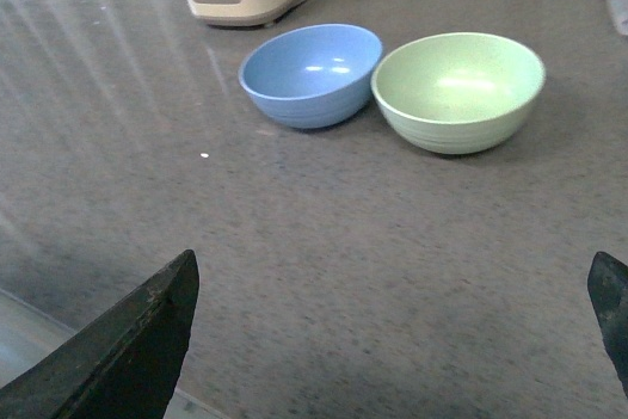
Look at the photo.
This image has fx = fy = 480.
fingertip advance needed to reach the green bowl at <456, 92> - 13in.
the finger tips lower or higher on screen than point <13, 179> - Lower.
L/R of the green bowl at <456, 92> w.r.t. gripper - Right.
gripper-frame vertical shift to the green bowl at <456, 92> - Down: 4in.
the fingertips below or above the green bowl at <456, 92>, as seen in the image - Below.
